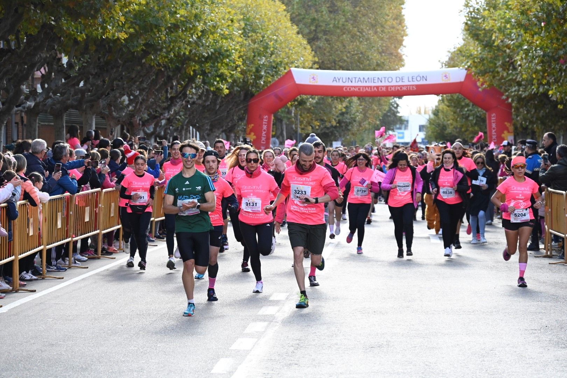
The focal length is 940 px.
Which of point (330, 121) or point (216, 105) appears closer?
point (216, 105)

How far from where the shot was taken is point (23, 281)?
12164 mm

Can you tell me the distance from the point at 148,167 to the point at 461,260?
549 cm

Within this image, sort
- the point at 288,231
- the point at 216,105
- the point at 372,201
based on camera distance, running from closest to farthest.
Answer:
the point at 288,231, the point at 372,201, the point at 216,105

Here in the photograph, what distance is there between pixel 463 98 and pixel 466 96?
1707 cm

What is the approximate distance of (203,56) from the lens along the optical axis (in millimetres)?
32469

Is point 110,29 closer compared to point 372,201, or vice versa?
point 110,29

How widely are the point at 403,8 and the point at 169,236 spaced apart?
6201cm

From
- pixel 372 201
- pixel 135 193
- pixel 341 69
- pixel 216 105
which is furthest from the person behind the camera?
pixel 341 69

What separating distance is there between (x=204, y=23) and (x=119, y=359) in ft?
78.1

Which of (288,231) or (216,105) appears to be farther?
(216,105)

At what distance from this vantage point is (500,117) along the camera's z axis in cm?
3591

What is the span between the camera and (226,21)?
34625 millimetres

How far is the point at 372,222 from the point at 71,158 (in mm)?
11322

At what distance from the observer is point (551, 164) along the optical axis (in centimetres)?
1727

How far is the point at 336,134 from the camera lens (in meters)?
79.3

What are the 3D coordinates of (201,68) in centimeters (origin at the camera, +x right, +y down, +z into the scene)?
(-299, -443, 3456)

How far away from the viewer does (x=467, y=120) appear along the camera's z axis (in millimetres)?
55531

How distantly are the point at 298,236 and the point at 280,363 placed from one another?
3.35 m

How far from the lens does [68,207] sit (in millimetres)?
13570

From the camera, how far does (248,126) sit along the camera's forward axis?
3888 cm

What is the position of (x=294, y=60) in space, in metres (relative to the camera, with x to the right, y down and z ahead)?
(0.55, -6.40, 46.88)

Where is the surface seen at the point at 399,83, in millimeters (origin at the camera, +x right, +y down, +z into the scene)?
(4524, -4128, 36812)
